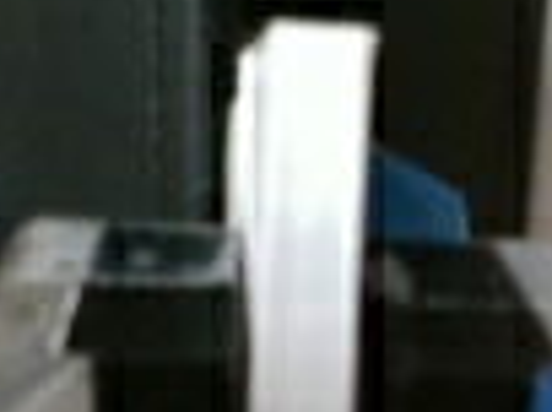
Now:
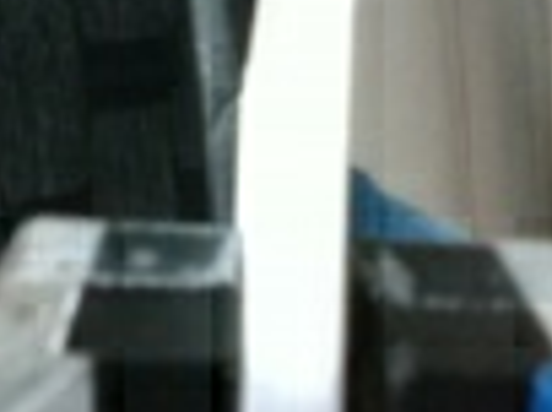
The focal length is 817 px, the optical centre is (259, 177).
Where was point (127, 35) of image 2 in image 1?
out of view
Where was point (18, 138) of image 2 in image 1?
out of view
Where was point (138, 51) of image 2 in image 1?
out of view
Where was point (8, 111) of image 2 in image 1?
out of view
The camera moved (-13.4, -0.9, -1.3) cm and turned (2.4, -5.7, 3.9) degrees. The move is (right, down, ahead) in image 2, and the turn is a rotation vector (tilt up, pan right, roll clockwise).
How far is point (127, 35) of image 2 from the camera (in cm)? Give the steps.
Match in image 1: out of view, so can't triangulate
Estimated depth ~ 32.0 cm
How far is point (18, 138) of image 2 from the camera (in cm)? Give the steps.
Match in image 1: out of view, so can't triangulate
Estimated depth ~ 31.1 cm
